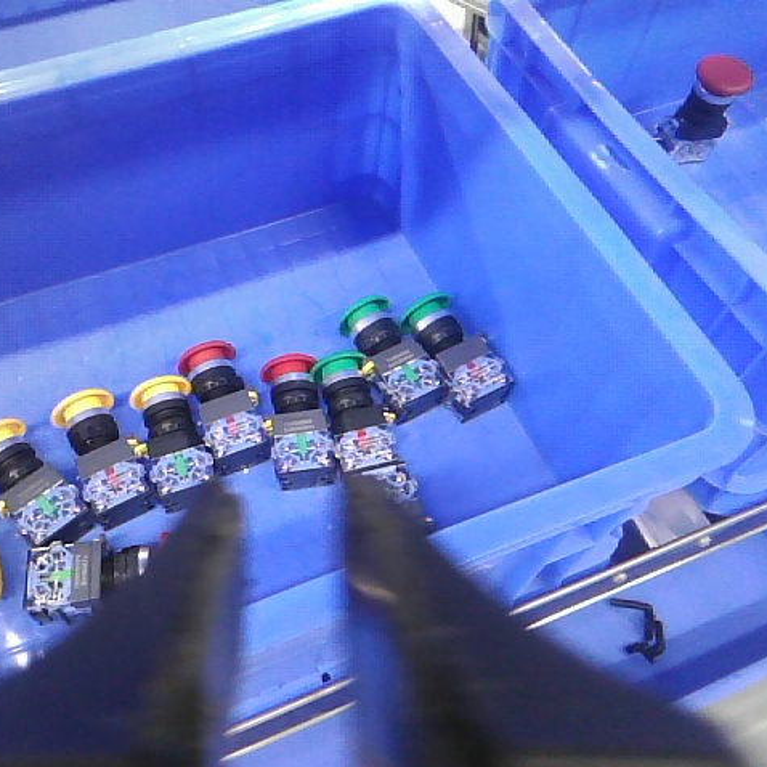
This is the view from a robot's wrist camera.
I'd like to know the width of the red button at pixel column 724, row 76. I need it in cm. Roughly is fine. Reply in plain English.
A grasp on the red button at pixel column 724, row 76 requires a jaw opening of about 4 cm.
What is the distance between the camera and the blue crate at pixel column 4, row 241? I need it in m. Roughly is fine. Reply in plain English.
The range from the camera to the blue crate at pixel column 4, row 241 is 0.50 m.
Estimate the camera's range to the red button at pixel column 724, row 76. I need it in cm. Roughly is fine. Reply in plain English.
Seen from the camera, the red button at pixel column 724, row 76 lies at a depth of 55 cm.
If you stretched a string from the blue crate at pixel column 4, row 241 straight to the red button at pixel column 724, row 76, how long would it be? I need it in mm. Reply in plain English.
The real-world distance between the blue crate at pixel column 4, row 241 and the red button at pixel column 724, row 76 is approximately 500 mm.
